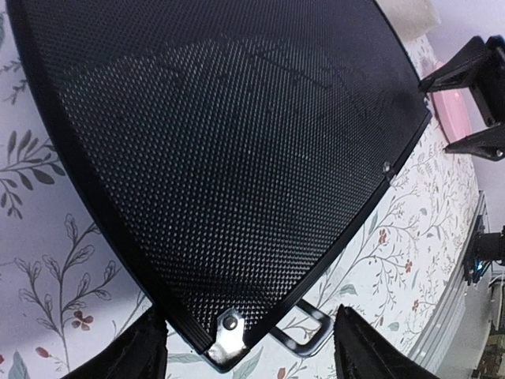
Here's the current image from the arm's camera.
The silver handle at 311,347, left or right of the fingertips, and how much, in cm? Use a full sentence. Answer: The side-to-side move that centers the gripper on the silver handle at 311,347 is 2.8 centimeters to the right.
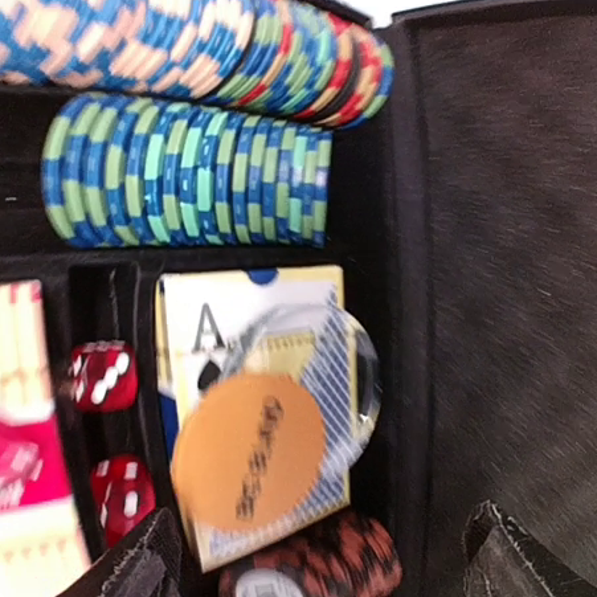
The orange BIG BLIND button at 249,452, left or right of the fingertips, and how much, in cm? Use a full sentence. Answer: The side-to-side move that centers the gripper on the orange BIG BLIND button at 249,452 is 2.0 centimeters to the left.
